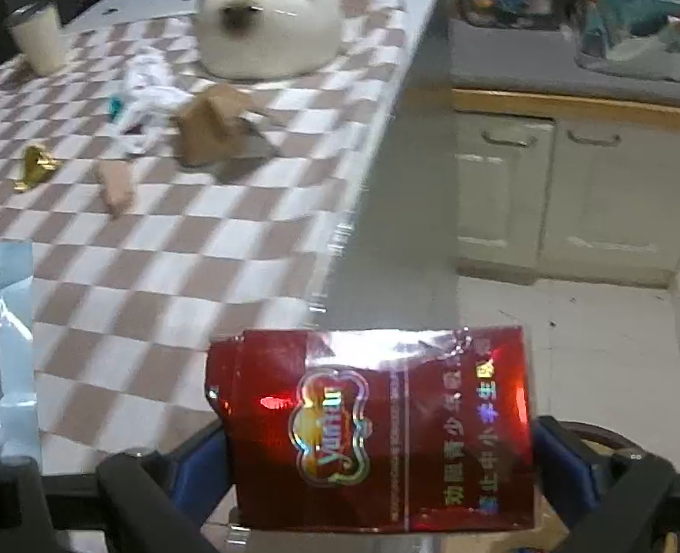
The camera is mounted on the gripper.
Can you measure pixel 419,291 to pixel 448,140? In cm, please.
33.6
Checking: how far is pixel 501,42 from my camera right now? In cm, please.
106.0
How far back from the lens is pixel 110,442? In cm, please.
30.8
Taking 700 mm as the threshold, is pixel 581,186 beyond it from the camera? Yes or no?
Yes.
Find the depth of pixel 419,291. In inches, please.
28.3
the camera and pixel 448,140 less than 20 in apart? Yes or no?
No.
